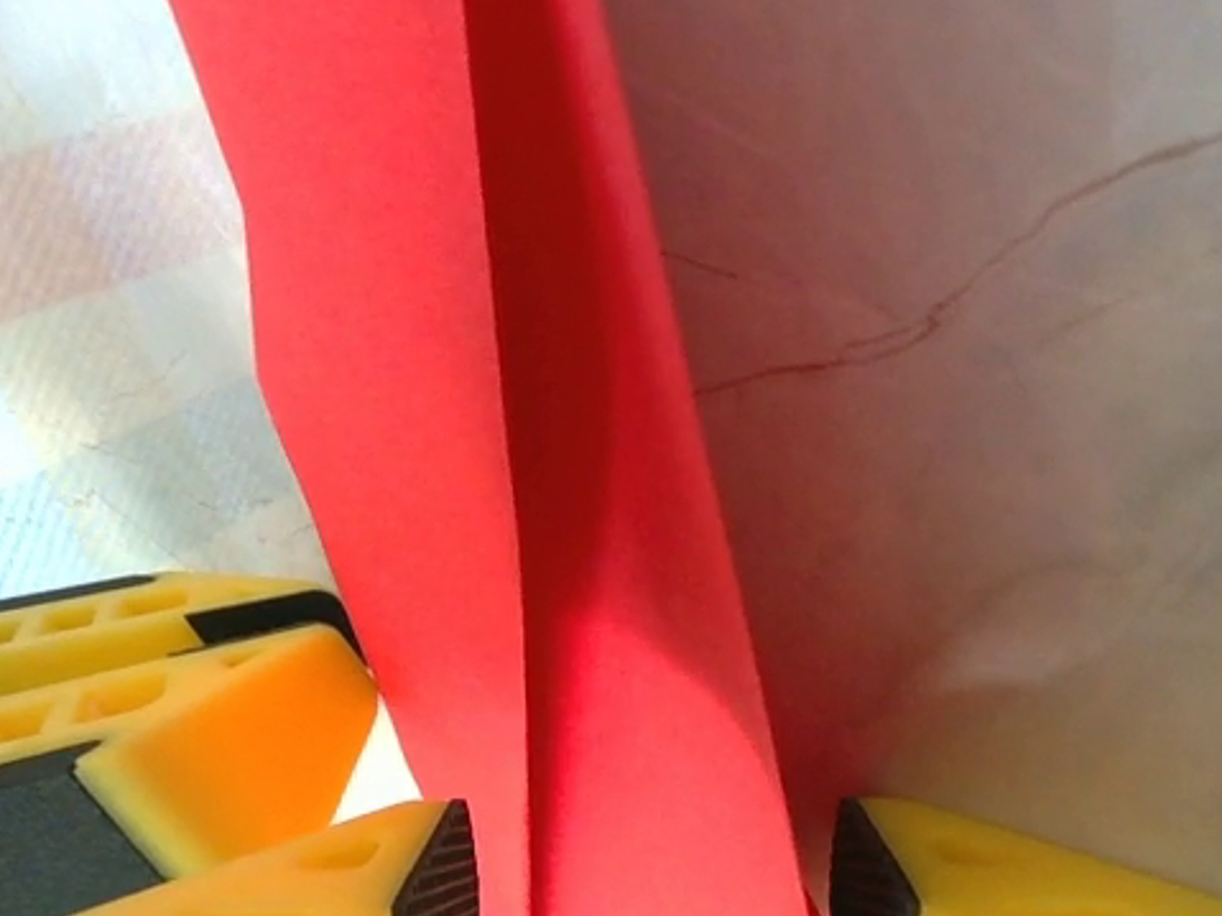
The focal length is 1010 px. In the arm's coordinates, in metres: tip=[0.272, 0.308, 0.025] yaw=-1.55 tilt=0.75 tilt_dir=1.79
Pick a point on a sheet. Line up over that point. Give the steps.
Sheet: pixel (419, 315)
Going straight down, the gripper lands at: (736, 766)
Offset right in the picture: about -0.040 m
Offset up in the picture: about 0.038 m
Picture right, in the arm's axes = (cos(yaw), sin(yaw)) = (cos(-1.55), sin(-1.55)) = (0.021, -1.000)
Picture up, in the arm's axes = (-sin(yaw), cos(yaw)) = (1.000, 0.021)
Move = offset right * picture right + offset up * picture up = -0.040 * (0.021, -1.000) + 0.038 * (1.000, 0.021) = (0.037, 0.041) m
New position = tip + move = (0.272, 0.308) + (0.037, 0.041) = (0.309, 0.349) m
Distance to move = sqrt(0.037^2 + 0.041^2) = 0.055 m
Lined up already (within 0.02 m)? 0.055 >= 0.02, so no
